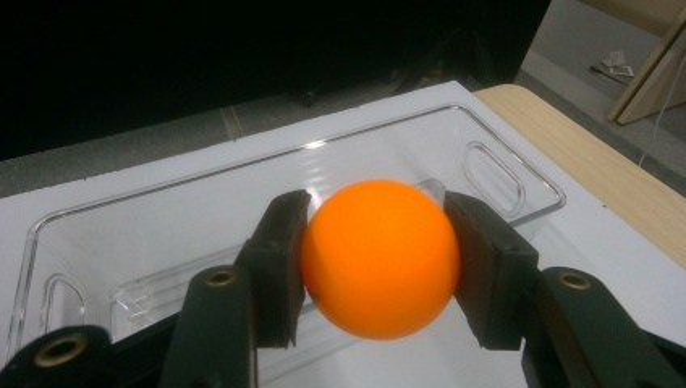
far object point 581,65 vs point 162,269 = Point 581,65.
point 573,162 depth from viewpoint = 33.4 centimetres.
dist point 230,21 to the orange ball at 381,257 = 117.6 centimetres.
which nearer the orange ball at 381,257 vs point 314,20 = The orange ball at 381,257.
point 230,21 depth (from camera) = 106.1 centimetres.
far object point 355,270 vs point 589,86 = Point 589,86.
